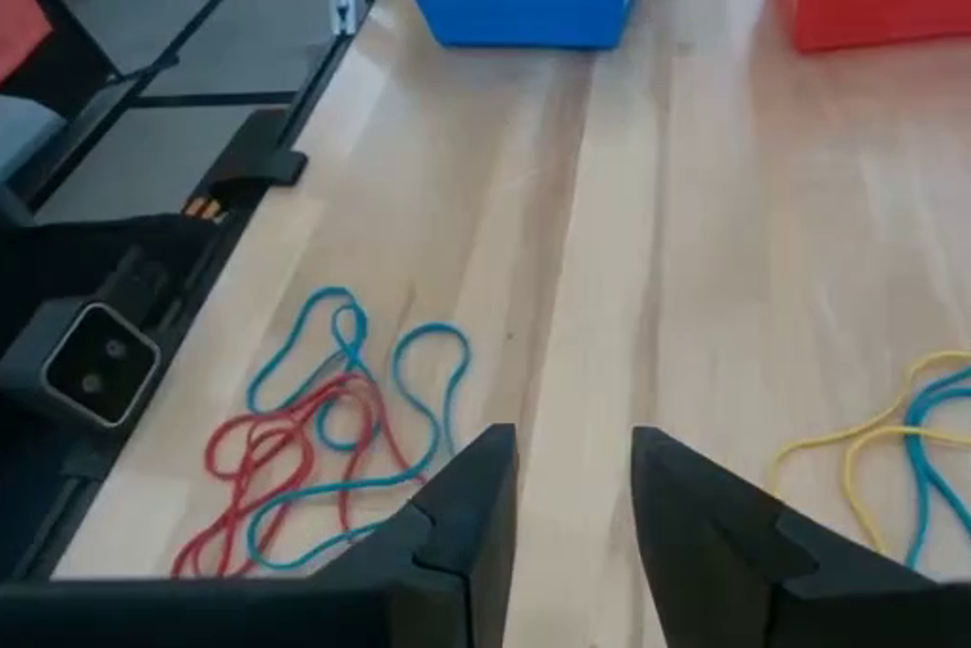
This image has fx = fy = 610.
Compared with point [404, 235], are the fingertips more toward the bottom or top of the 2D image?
Bottom.

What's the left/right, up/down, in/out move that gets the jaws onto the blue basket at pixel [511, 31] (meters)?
Left: 0.017 m, up: 0.106 m, forward: 0.345 m.

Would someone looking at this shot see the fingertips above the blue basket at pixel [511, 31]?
No.

